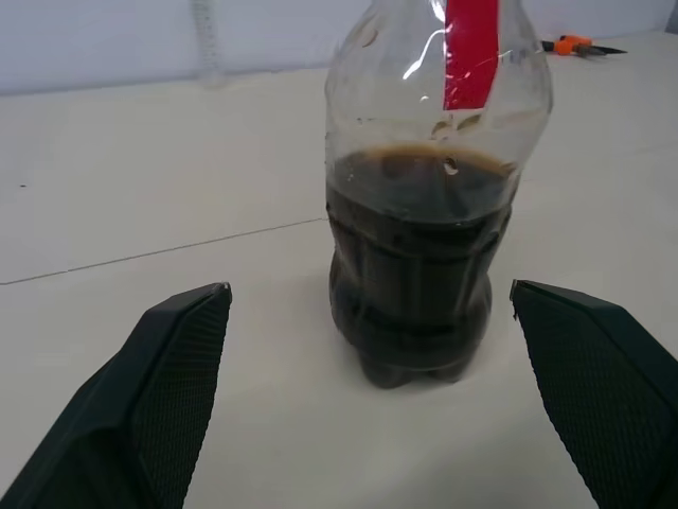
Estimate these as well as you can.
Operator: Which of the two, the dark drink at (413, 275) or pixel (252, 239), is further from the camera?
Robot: pixel (252, 239)
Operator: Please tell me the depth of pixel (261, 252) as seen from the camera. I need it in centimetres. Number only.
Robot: 22.9
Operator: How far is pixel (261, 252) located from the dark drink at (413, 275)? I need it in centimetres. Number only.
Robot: 12.3
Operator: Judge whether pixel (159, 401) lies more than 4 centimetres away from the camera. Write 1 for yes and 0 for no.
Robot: 1
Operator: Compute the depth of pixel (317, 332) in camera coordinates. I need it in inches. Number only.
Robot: 7.1
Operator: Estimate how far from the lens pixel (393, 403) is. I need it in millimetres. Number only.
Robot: 153
